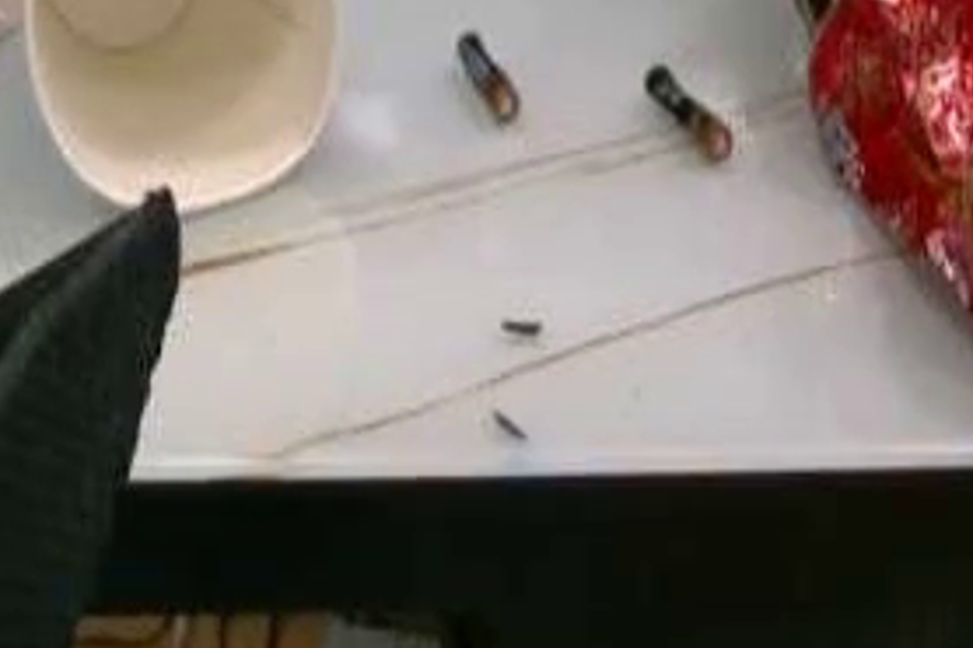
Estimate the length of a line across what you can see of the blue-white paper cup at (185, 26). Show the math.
Physical size ~ 9.0 cm
Endpoints: (26, 26), (337, 26)
Apparent size = 337 - 26 = 311 px
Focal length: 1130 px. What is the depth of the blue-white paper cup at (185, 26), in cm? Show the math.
Depth = focal length * physical size / apparent size = 1130 * 9.0 / 311 = 32.7 cm
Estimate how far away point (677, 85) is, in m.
0.378
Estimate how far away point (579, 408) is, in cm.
27.8
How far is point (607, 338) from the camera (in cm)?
29.7
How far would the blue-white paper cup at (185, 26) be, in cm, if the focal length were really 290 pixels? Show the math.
Depth = focal length * physical size / apparent size = 290 * 9.0 / 311 = 8.4 cm
